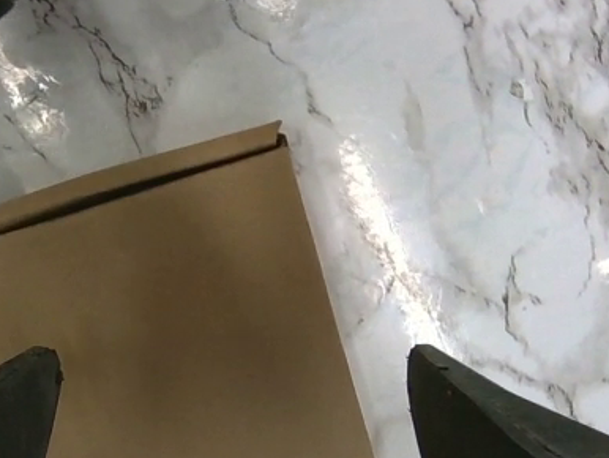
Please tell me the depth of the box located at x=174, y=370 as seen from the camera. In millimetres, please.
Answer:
166
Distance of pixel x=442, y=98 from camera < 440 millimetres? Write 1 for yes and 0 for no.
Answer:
1
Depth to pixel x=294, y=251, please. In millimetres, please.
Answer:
164
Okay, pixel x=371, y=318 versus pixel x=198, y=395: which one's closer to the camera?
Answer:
pixel x=198, y=395
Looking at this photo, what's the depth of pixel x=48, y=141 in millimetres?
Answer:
176
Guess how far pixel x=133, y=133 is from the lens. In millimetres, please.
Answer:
178
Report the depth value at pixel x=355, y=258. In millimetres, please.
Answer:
194
